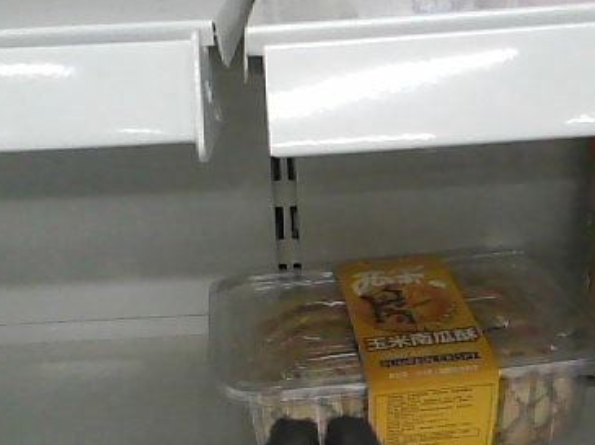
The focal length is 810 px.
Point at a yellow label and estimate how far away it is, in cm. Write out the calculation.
Location: (429, 365)
Opposite edges: (365, 378), (491, 350)
Span in the image = √((491 − 365)² + (378 − 350)²) = 129 px
Physical span ≈ 7.2 cm
Distance = focal length × physical span ÷ span in the image = 810 × 7.2 ÷ 129 = 45.2 cm
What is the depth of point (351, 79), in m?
0.205
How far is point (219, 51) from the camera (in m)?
0.233
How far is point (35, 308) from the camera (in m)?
0.654
